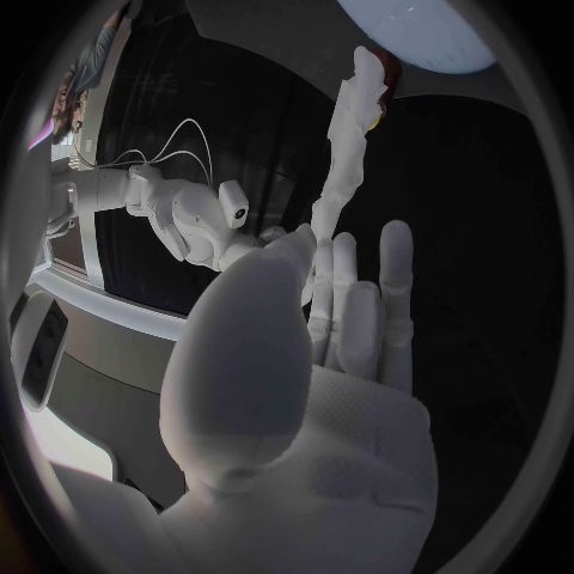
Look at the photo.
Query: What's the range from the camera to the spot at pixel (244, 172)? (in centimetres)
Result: About 94.3 centimeters.
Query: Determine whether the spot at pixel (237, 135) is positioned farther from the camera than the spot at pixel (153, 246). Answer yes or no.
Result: No.
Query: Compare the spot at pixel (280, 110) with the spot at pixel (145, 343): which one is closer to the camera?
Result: The spot at pixel (280, 110).
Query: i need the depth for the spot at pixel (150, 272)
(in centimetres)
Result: About 105.8 centimeters.
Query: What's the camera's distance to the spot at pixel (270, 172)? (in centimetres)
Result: About 98.3 centimeters.
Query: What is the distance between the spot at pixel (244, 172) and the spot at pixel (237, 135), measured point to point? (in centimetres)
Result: About 20.2 centimeters.
